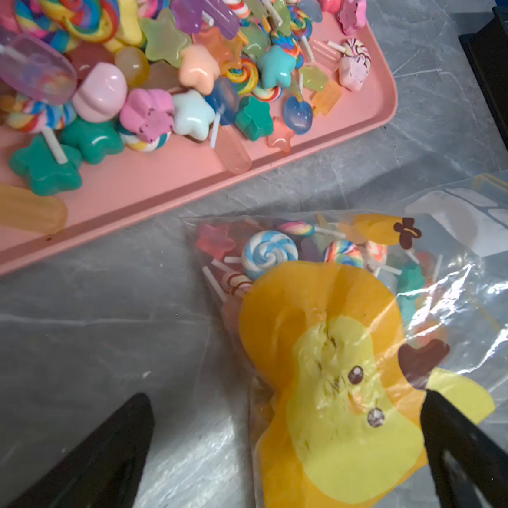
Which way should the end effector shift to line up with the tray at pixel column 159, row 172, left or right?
Left.

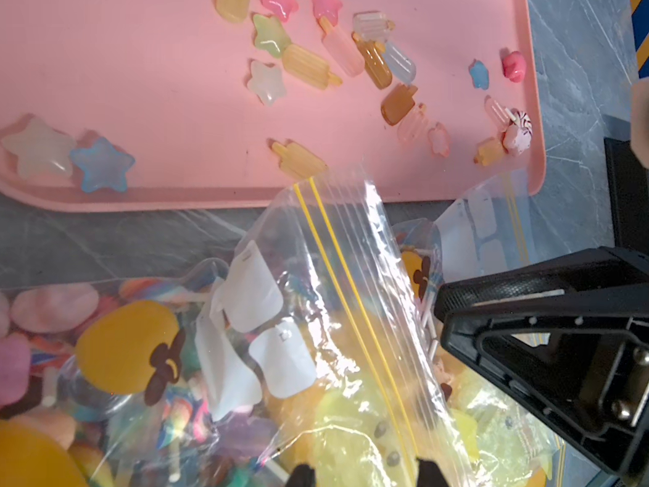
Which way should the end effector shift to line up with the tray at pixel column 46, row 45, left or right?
Left.

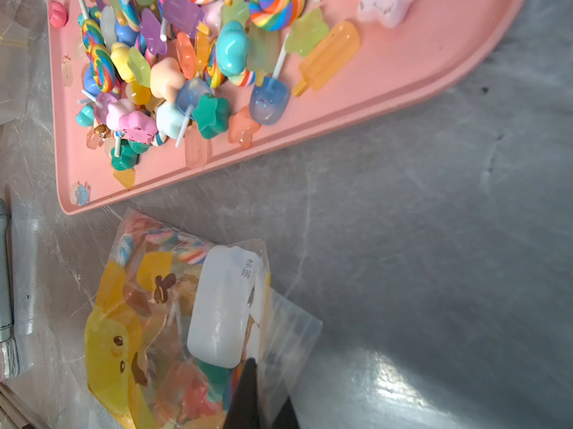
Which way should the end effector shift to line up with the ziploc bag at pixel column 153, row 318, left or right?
Left.

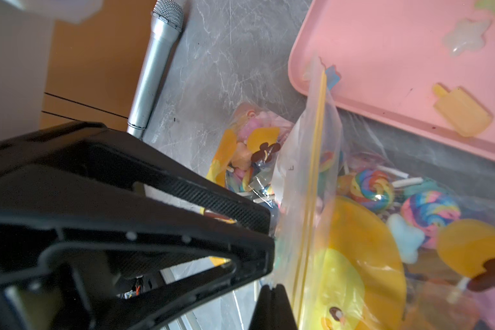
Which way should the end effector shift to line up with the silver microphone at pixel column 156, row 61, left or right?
Left.

